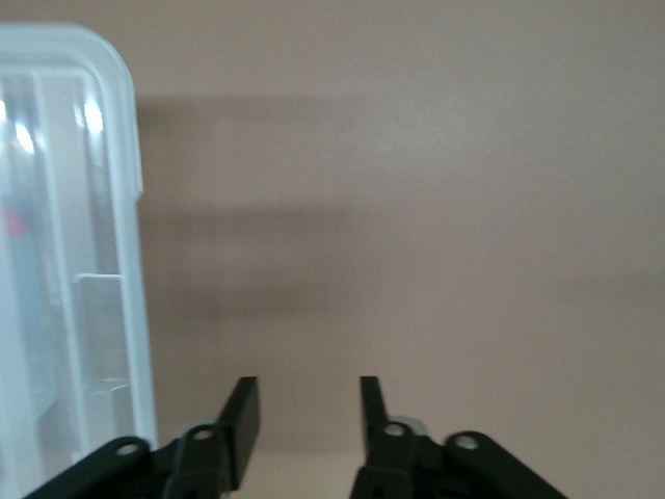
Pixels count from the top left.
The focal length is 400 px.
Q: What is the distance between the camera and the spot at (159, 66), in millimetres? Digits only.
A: 405
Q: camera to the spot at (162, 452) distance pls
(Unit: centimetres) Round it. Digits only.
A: 12
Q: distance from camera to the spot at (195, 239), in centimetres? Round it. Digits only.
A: 44
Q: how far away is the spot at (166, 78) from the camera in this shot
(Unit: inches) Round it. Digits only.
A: 16
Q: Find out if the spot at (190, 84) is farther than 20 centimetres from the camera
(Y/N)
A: Y
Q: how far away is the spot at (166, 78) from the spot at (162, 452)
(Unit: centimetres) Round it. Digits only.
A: 39
